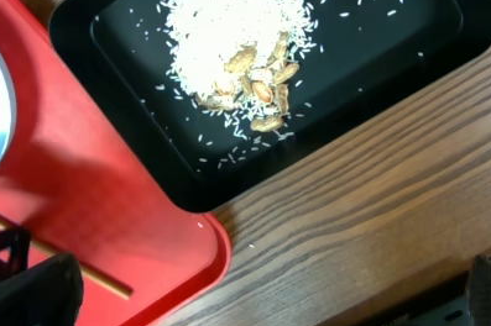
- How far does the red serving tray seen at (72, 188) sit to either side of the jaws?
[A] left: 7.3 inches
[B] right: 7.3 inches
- [A]
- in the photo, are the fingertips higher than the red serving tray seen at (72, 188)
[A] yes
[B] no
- [B]
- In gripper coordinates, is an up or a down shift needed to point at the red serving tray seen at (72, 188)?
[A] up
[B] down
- [B]
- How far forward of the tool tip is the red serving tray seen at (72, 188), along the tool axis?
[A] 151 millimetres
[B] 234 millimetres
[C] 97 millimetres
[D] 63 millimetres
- [B]
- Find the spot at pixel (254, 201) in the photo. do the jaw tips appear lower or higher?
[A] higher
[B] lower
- [B]
